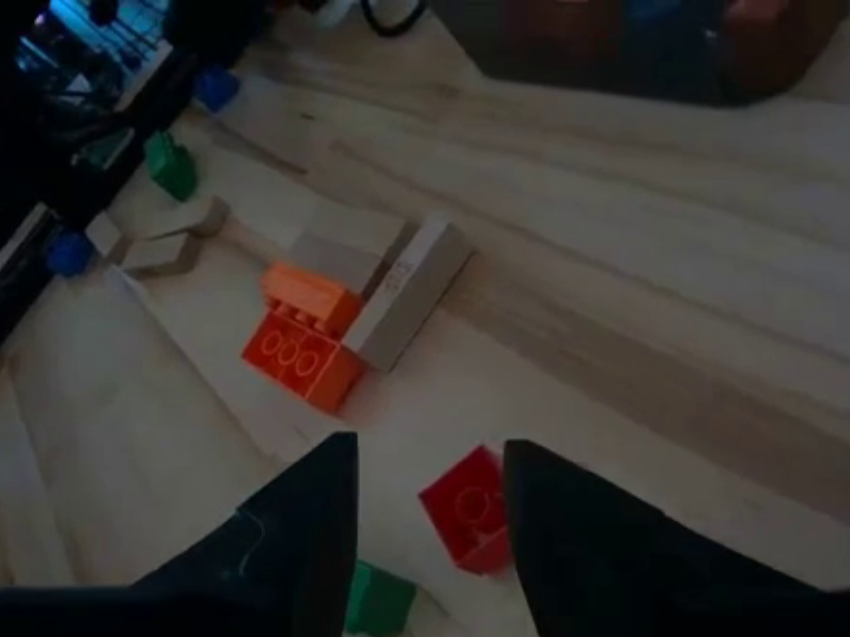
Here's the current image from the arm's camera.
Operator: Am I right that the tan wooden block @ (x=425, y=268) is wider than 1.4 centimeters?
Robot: yes
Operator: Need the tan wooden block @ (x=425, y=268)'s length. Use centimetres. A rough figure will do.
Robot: 7 centimeters
